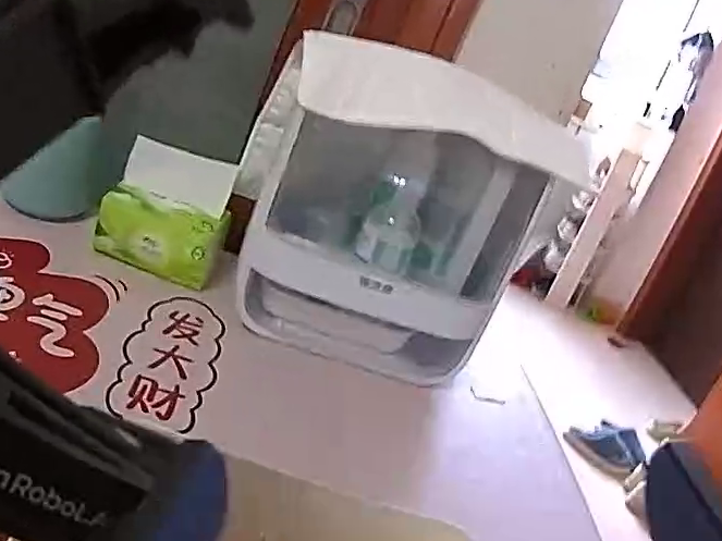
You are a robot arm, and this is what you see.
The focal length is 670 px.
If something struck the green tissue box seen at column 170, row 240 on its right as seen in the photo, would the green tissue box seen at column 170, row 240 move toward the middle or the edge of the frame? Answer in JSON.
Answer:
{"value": "the edge"}
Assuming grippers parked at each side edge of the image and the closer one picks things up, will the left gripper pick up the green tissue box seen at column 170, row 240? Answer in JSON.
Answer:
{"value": "yes"}
